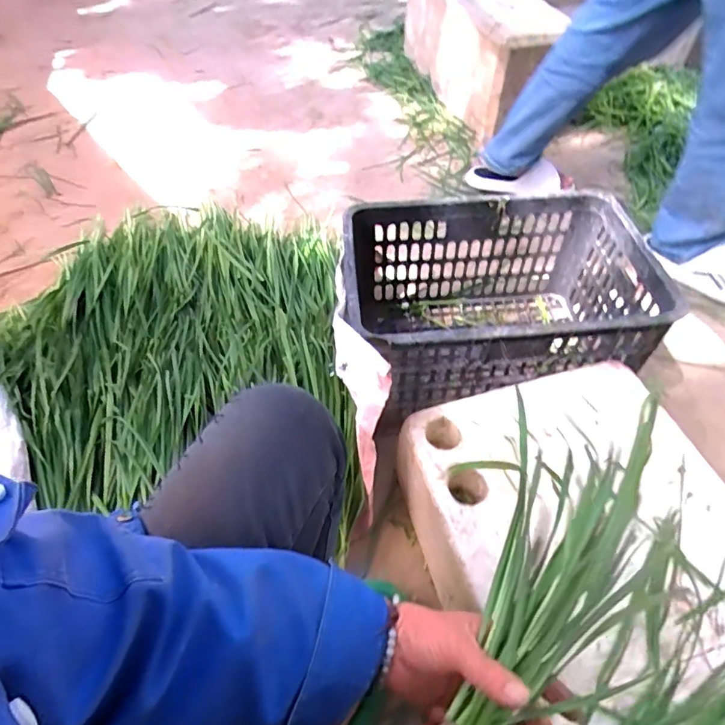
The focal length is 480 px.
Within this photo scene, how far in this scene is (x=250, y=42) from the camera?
196.1cm

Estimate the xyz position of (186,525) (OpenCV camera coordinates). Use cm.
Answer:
(-14.5, 13.4, 39.3)

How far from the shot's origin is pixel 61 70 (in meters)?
1.618

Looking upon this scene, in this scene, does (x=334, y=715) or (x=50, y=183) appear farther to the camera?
(x=50, y=183)

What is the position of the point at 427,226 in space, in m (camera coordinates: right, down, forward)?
(0.121, -0.255, 0.892)

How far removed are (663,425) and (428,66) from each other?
1.644 metres

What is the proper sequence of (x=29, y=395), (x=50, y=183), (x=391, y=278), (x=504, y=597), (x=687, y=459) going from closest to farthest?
(x=504, y=597), (x=687, y=459), (x=29, y=395), (x=391, y=278), (x=50, y=183)

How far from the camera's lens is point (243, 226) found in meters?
0.959

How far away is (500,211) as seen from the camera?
874 mm

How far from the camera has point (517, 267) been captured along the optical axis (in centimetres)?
99.4

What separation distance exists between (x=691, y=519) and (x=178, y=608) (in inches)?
23.18

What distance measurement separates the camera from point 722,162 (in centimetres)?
84.7

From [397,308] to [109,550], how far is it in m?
0.805

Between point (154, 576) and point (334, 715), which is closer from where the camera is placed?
point (154, 576)

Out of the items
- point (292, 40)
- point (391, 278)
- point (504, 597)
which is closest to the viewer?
point (504, 597)

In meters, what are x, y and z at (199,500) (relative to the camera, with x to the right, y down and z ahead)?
(-0.137, 0.116, 0.401)

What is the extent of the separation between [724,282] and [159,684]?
1199 mm

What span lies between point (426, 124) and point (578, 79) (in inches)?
23.05

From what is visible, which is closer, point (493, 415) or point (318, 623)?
point (318, 623)

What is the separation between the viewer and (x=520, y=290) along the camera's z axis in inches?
41.13

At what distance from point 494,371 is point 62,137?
1.443 meters

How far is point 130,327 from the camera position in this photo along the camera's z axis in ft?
2.715

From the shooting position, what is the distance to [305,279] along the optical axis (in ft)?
3.003
